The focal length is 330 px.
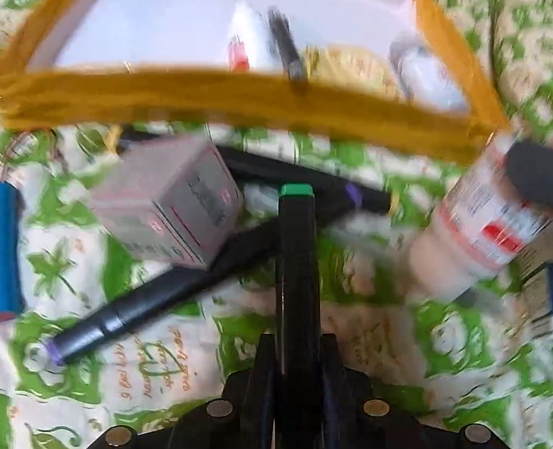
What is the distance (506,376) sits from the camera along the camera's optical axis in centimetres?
12.5

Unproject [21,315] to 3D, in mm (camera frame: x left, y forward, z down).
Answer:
(112, 110, 35)

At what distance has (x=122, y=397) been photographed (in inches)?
4.11

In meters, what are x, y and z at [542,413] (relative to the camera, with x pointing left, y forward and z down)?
(-0.149, 0.119, 0.102)

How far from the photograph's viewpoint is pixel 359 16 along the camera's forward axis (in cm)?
26.2

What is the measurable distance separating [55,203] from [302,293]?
121 millimetres

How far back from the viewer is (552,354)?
0.443 feet

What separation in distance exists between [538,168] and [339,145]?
118 mm

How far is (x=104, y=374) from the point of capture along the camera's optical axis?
0.108m

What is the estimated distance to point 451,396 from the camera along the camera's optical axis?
11.9 centimetres

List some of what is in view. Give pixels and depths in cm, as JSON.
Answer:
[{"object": "grey box", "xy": [172, 212], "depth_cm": 10.1}, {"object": "green cap", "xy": [296, 190], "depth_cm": 12.4}, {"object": "tray", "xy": [226, 101], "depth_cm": 15.3}]

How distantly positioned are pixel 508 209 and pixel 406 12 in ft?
1.010

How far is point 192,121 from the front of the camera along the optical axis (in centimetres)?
16.6

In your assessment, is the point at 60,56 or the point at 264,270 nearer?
the point at 264,270

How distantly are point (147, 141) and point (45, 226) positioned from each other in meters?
0.062

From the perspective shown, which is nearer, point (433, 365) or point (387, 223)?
point (433, 365)

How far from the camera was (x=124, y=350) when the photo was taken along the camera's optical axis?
4.55 inches

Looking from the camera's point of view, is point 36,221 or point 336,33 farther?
point 336,33
